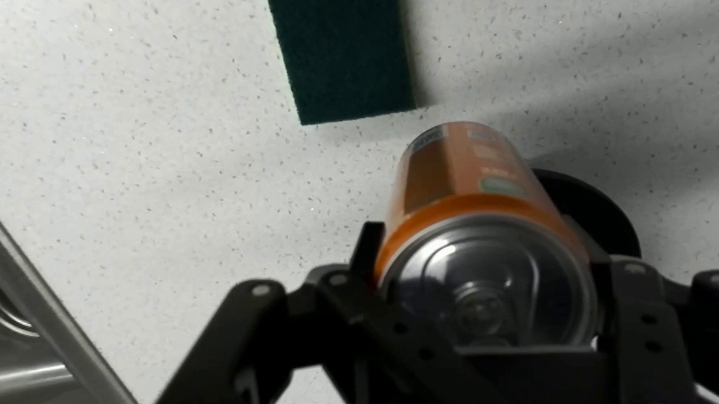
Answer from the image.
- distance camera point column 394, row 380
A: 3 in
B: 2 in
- A: 3 in
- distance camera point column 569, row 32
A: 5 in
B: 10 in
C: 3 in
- B: 10 in
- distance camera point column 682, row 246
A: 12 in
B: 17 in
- A: 12 in
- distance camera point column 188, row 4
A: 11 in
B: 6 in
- A: 11 in
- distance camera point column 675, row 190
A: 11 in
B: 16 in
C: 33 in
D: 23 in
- A: 11 in
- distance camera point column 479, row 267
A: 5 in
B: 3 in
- A: 5 in
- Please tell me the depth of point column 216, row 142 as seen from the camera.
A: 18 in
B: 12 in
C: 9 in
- B: 12 in
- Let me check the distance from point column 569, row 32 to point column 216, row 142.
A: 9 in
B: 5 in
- A: 9 in
